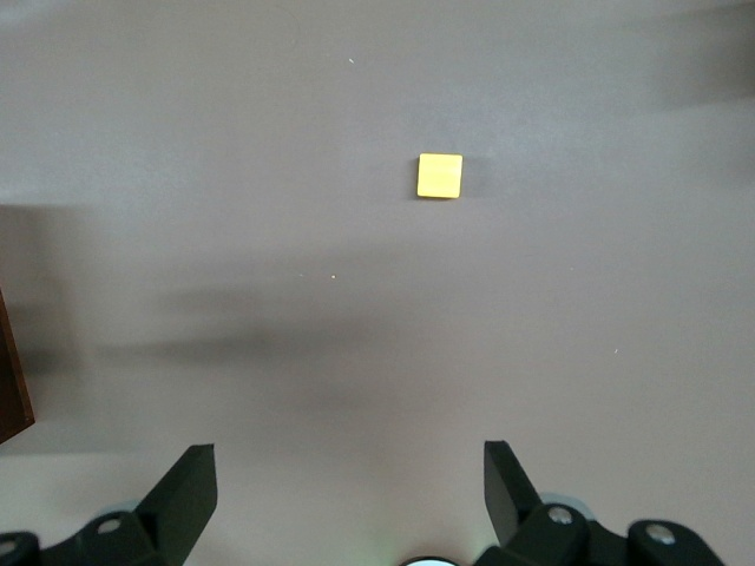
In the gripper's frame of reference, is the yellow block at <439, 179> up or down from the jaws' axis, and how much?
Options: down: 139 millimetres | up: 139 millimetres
up: 139 millimetres
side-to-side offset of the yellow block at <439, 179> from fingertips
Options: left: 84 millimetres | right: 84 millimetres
right: 84 millimetres
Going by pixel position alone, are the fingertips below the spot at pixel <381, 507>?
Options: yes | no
no
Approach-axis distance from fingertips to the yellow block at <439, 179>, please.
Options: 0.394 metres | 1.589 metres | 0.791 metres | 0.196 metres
0.394 metres
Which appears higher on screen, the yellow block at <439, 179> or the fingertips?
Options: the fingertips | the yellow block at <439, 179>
the yellow block at <439, 179>
